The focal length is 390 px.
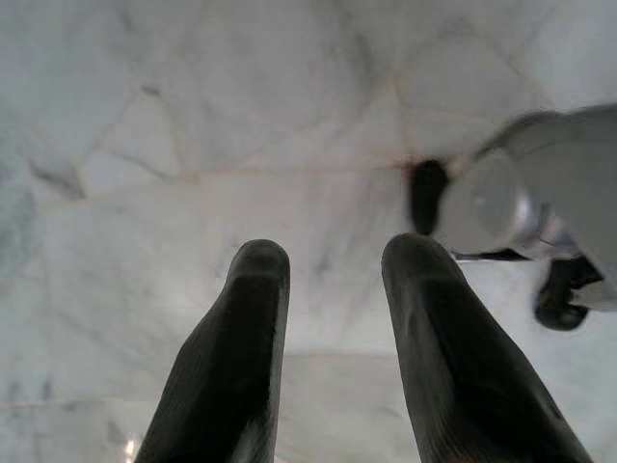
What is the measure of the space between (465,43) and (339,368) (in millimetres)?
562

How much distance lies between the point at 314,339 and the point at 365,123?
14.35 inches

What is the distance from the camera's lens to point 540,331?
2.066ft

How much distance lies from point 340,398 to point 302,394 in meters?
0.067

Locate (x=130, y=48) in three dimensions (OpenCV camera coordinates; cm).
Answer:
(-30.3, -30.3, 65.2)

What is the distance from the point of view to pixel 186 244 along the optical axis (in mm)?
672

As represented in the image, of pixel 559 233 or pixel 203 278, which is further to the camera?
pixel 203 278

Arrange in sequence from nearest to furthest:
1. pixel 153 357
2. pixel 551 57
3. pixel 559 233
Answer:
pixel 559 233 → pixel 551 57 → pixel 153 357

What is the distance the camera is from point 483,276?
62.8 centimetres

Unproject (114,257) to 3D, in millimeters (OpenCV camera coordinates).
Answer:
(-349, 48, 690)

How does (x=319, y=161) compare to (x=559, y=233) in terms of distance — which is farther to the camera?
(x=319, y=161)

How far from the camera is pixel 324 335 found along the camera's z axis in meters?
0.663

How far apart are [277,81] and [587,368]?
682mm

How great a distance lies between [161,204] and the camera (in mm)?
669

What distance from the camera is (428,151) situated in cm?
61.3

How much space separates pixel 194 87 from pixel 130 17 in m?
0.161

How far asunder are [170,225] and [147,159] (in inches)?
4.61

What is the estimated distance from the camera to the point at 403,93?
0.619 meters

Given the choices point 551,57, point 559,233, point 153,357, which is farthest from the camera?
point 153,357

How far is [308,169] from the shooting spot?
0.635 meters

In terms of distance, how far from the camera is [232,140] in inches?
25.35

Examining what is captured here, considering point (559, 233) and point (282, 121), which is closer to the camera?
point (559, 233)

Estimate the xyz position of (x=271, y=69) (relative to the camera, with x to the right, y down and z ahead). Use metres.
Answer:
(-0.064, -0.256, 0.627)
